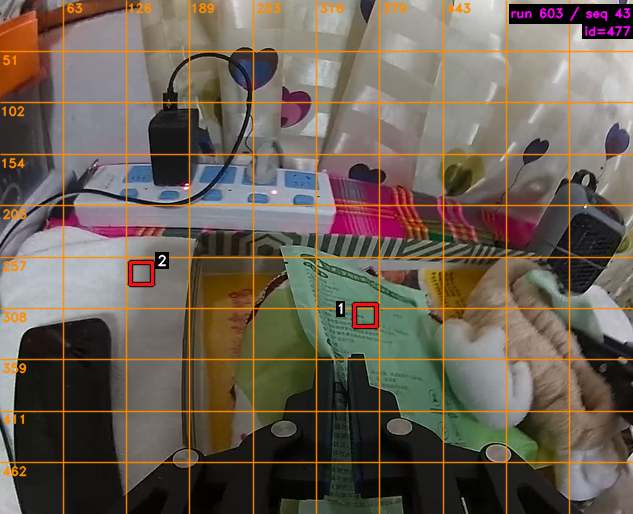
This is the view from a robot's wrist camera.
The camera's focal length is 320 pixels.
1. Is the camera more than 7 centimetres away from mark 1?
Yes.
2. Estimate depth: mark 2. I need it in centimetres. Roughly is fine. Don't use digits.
Twenty centimetres.
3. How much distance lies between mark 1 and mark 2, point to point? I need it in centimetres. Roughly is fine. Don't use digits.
Sixteen centimetres.
